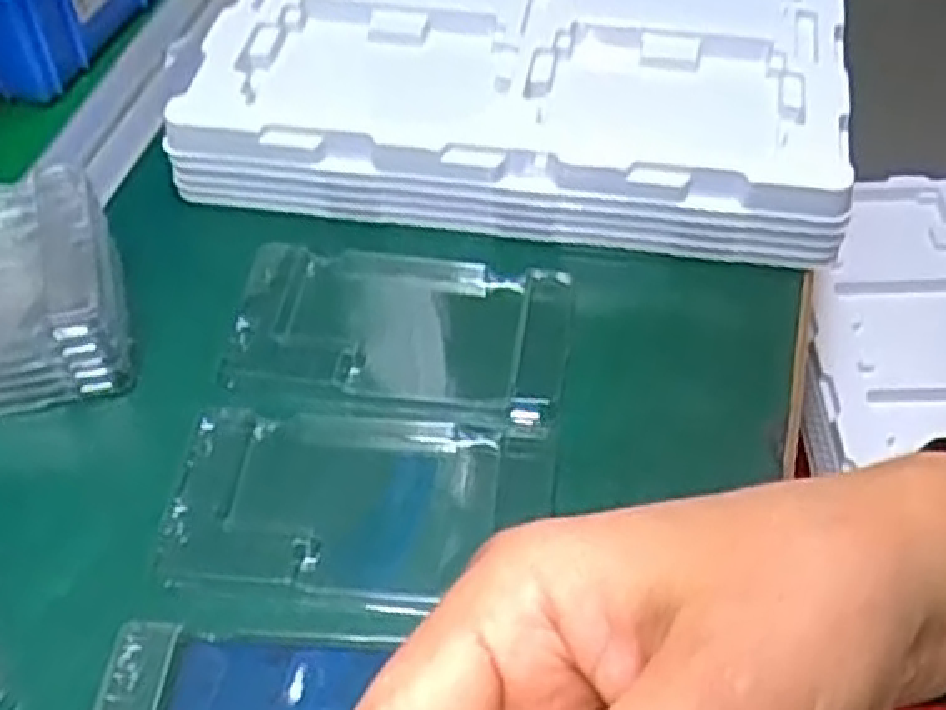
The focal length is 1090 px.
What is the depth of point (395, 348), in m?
0.420
